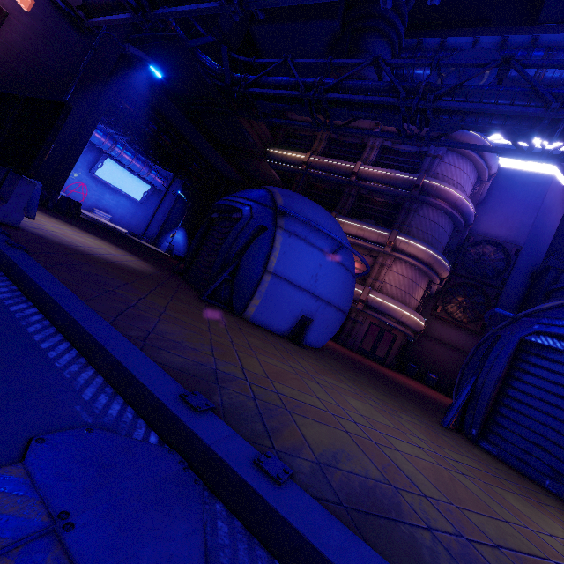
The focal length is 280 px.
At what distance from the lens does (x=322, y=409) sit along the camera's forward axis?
13.0 ft

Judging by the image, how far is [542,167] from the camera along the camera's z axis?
86.2 ft

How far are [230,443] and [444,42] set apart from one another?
140ft

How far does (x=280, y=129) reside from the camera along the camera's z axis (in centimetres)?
2869

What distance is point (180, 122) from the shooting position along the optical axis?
20.8 m

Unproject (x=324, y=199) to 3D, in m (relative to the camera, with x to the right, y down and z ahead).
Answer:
(3.80, -7.32, 25.06)

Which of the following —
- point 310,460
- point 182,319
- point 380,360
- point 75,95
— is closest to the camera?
point 310,460

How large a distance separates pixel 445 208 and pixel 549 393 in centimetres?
1708

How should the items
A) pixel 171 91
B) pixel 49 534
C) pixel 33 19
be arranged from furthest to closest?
pixel 171 91, pixel 33 19, pixel 49 534

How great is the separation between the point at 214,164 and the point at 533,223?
2915 cm

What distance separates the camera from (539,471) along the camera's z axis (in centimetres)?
629

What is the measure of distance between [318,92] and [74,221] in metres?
13.3

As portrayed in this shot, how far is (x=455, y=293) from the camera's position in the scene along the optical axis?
25.4 metres

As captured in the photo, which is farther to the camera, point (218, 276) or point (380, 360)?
point (380, 360)

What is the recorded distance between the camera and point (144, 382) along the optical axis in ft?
7.50

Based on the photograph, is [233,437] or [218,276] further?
[218,276]

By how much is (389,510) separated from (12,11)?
20.4 m

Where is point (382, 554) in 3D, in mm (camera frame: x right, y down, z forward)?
(617, 1683, 1740)

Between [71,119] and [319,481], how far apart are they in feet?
64.5

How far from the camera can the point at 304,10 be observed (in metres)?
25.3

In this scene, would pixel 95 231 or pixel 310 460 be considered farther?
pixel 95 231

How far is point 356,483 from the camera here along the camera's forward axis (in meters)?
2.43

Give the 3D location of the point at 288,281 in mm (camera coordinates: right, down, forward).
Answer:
(211, -14, 9023)
